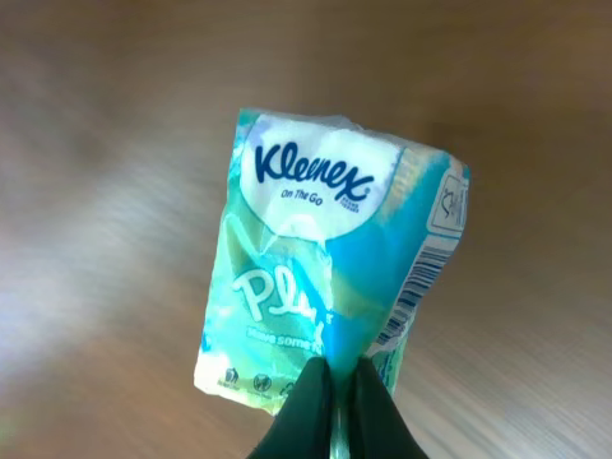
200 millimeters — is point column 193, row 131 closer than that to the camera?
yep
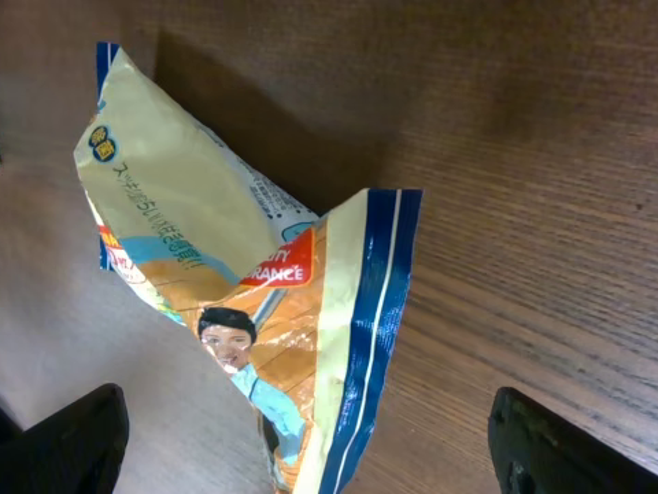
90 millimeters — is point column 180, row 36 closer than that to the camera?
nope
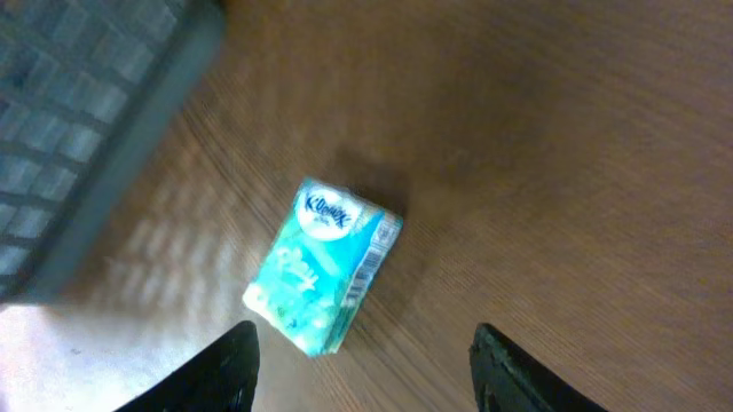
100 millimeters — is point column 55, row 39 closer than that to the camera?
nope
